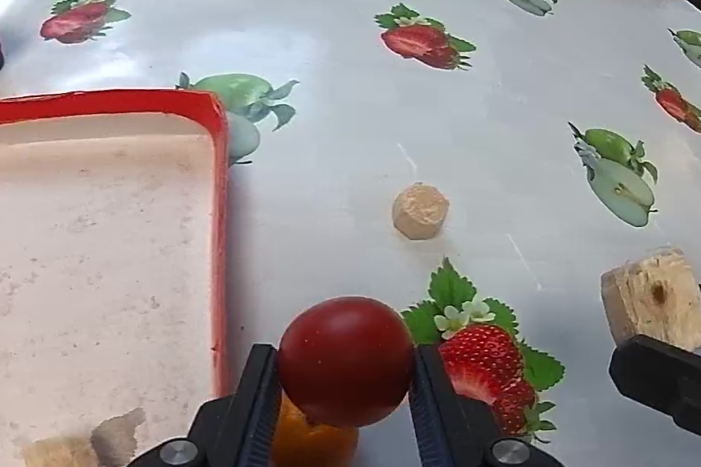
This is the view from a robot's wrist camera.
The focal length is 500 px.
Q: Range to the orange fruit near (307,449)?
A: 15.5 cm.
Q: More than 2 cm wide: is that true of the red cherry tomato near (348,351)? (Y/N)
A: Y.
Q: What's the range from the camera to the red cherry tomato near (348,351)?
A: 11.0 cm.
